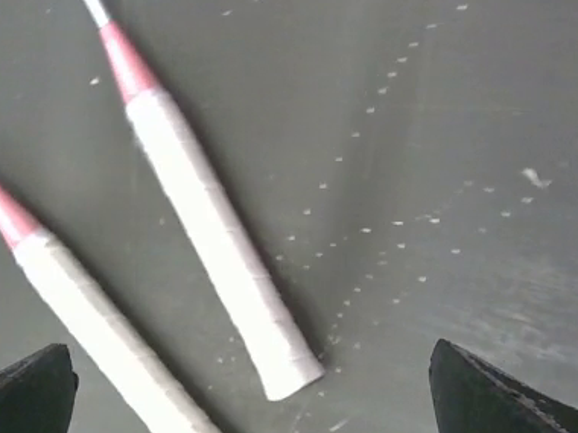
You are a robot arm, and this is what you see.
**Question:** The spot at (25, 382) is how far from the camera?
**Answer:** 0.112 m.

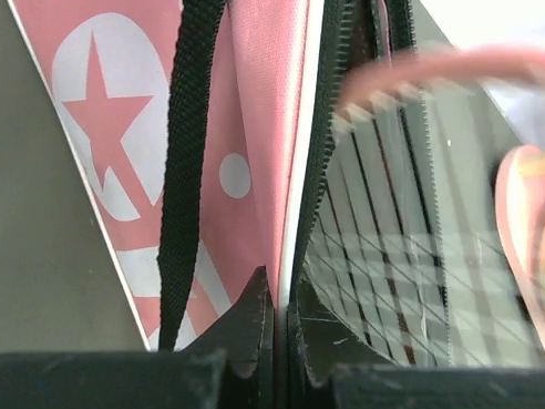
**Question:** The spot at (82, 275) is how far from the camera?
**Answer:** 0.248 m.

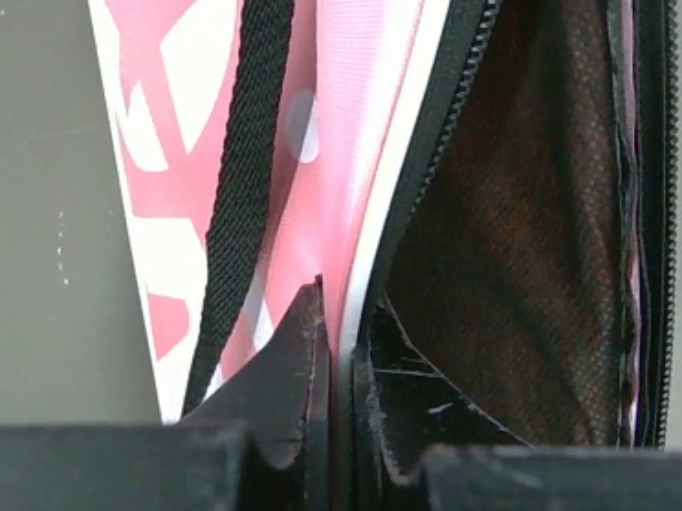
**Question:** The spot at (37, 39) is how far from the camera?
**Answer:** 0.264 m.

